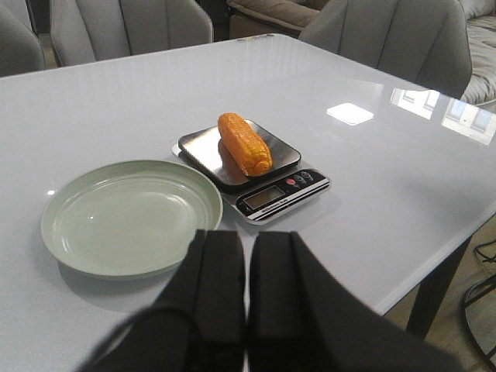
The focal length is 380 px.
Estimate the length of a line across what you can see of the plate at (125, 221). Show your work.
Physical size: about 19.5 cm
Edge pixels: (41, 228), (222, 209)
Apparent size = sqrt((222 - 41)^2 + (228 - 209)^2) = 182 px
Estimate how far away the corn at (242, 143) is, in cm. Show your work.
Physical size: about 4.3 cm
Edge pixels: (230, 152), (257, 134)
Apparent size = sqrt((257 - 230)^2 + (152 - 134)^2) = 32 px
Distance from the camera = focal length * physical size / apparent size = 380 * 4.3 / 32 = 51.1 cm
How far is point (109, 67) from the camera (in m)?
0.880
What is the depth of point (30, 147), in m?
0.590
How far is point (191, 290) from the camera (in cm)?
8.2
